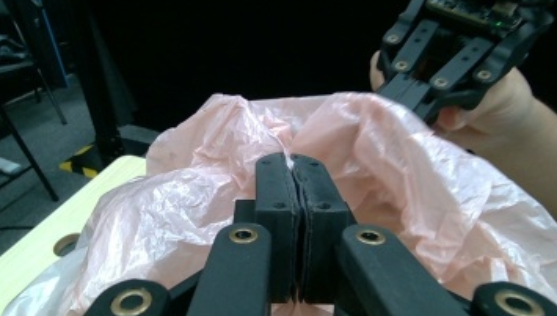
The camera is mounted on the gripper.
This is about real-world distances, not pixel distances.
The vector from the spot at (366, 40) to the spot at (479, 33) has a length of 97.6 cm.
As the crow flies, the spot at (416, 96) to the spot at (479, 0) is 7.7 cm.
The camera's distance to the spot at (163, 25) comes out to 134.8 cm.
